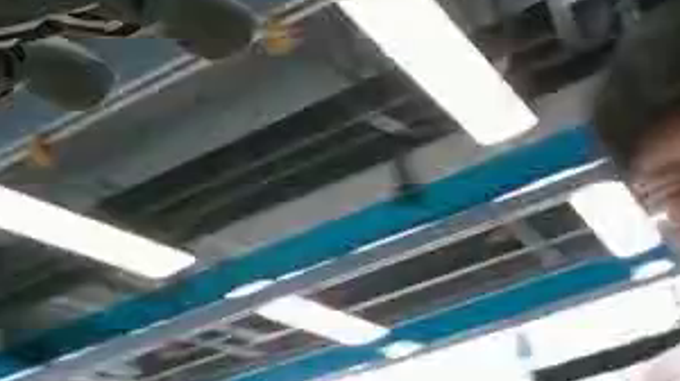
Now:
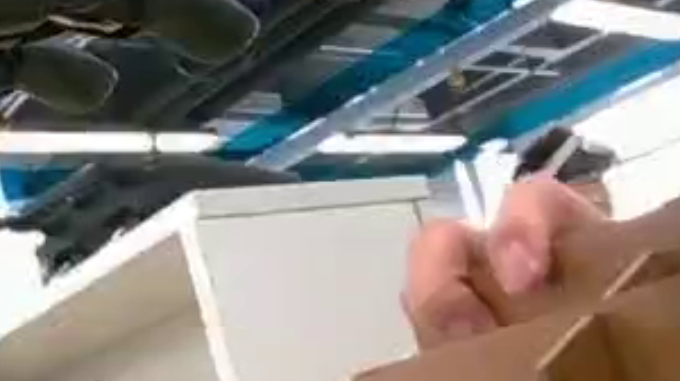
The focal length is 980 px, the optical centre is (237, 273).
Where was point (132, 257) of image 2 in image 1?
out of view
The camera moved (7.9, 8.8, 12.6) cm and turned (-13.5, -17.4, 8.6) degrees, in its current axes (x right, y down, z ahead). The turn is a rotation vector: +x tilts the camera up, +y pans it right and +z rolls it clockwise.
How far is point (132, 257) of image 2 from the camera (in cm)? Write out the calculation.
Same point in image 1: out of view, so can't triangulate
Estimated depth: about 59.2 cm
